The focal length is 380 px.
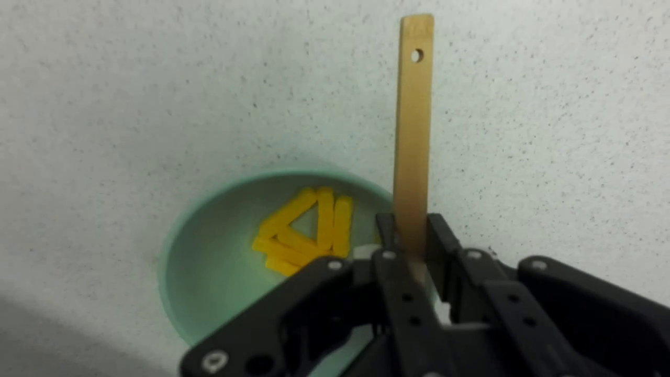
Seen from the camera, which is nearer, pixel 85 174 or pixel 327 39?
pixel 327 39

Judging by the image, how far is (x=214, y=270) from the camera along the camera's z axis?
28.0 cm

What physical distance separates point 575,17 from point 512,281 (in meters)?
0.228

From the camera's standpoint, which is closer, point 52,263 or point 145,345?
point 52,263

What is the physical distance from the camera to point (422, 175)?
0.519 ft

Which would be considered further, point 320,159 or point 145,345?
point 145,345

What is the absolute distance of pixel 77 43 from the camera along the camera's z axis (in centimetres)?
24.4

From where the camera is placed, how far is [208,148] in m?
0.281

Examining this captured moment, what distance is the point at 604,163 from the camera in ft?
0.986

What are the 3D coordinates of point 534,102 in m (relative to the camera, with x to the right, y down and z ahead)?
(0.142, -0.063, 0.276)

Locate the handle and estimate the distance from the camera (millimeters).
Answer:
(413,126), 157 millimeters

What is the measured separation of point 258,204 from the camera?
295 mm

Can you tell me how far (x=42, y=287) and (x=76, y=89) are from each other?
0.187m

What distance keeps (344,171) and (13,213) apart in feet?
0.844

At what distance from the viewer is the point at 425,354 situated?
76mm

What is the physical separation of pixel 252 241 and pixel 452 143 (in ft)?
0.568

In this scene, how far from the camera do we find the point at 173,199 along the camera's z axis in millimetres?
299

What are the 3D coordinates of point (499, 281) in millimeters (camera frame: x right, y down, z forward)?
(45, 25, 106)
